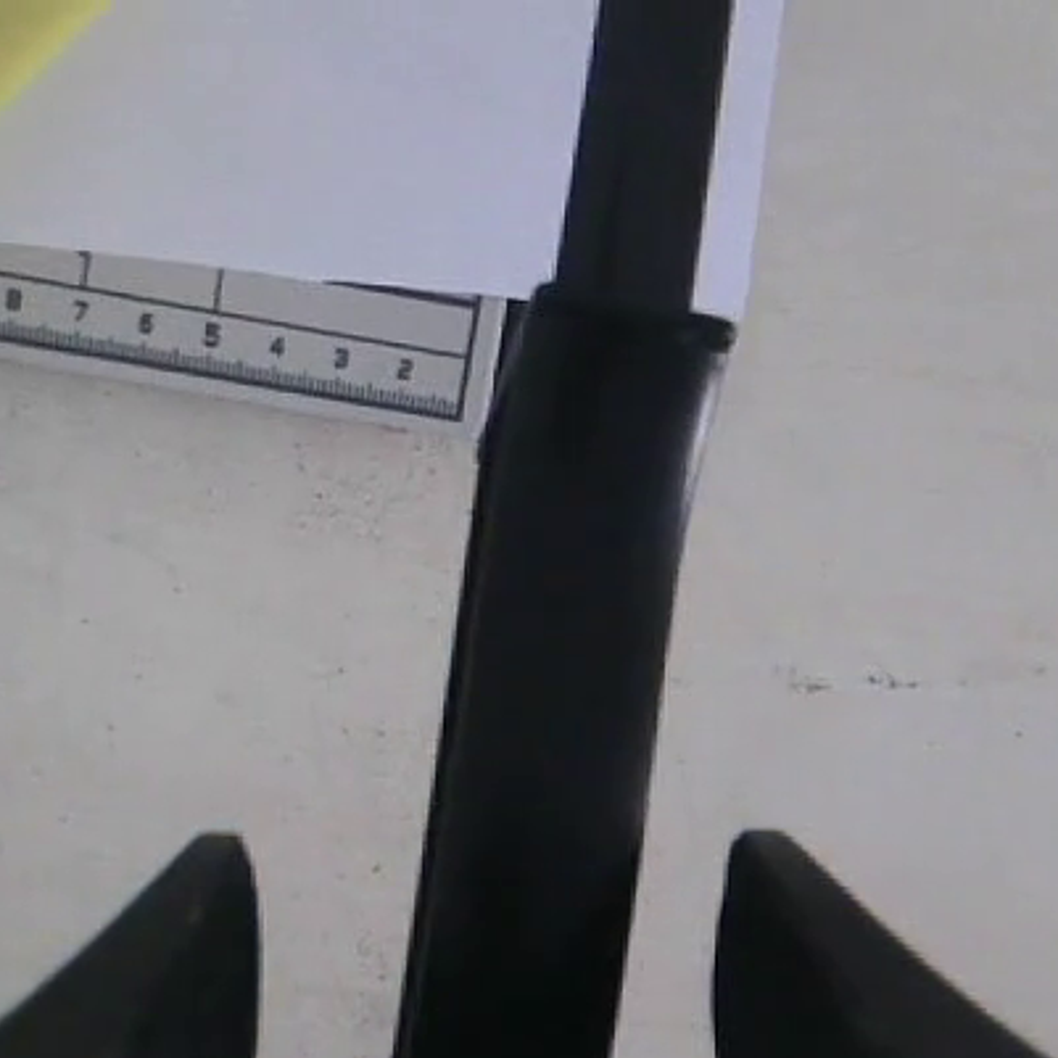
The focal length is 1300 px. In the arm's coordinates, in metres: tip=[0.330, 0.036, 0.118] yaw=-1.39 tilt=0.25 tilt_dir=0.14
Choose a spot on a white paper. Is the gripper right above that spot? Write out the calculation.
White paper: at (299, 138)
Spot straight below the gripper: (492, 923)
Offset right in the picture: about -0.029 m
Offset up in the picture: about 0.090 m
Picture right, in the arm's axes = (cos(yaw), sin(yaw)) = (cos(-1.39), sin(-1.39)) = (0.180, -0.984)
Picture up, in the arm's axes = (-sin(yaw), cos(yaw)) = (0.984, 0.180)
Move = offset right * picture right + offset up * picture up = -0.029 * (0.180, -0.984) + 0.090 * (0.984, 0.180) = (0.083, 0.045) m
New position = tip + move = (0.330, 0.036) + (0.083, 0.045) = (0.413, 0.081) m
Length of the move = sqrt(0.083^2 + 0.045^2) = 0.094 m
Lined up (within 0.02 m)? 0.094 >= 0.02, so no
